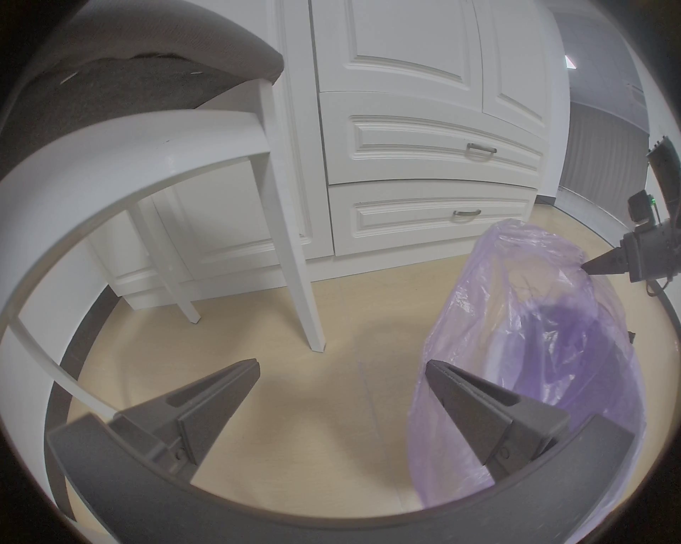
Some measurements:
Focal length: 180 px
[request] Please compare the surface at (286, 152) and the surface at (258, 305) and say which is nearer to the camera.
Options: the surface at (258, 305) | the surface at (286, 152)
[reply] the surface at (286, 152)
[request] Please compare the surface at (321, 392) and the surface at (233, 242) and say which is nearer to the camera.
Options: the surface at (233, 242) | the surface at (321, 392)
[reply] the surface at (321, 392)
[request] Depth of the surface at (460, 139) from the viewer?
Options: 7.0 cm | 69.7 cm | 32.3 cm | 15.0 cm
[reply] 32.3 cm
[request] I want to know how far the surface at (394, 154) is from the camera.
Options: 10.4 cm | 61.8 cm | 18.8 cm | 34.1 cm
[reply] 34.1 cm
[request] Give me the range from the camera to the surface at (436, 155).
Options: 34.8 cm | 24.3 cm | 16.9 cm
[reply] 34.8 cm
